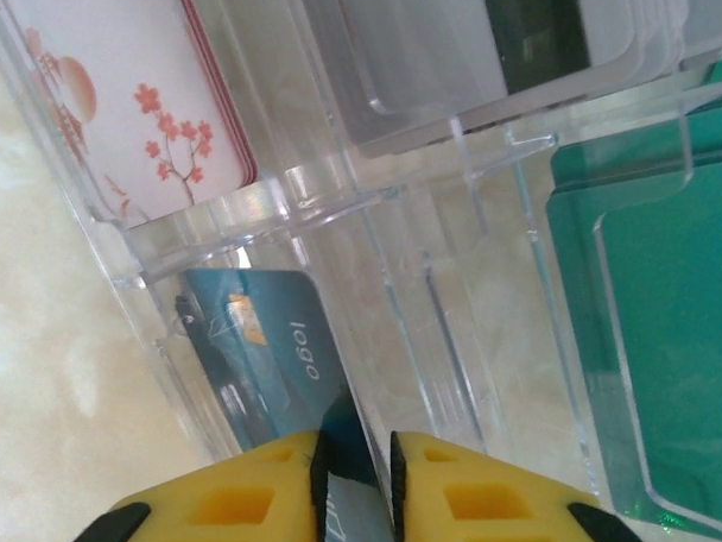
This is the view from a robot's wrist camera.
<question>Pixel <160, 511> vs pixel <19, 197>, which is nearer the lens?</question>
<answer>Closer: pixel <160, 511></answer>
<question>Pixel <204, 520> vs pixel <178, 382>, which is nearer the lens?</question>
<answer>Closer: pixel <204, 520></answer>
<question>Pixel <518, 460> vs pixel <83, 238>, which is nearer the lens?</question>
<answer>Closer: pixel <83, 238></answer>
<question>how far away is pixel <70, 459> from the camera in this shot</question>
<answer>That's 0.113 m.</answer>
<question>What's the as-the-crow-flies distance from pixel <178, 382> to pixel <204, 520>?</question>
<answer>The distance is about 0.068 m.</answer>
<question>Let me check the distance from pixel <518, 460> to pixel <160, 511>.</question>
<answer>About 0.177 m.</answer>
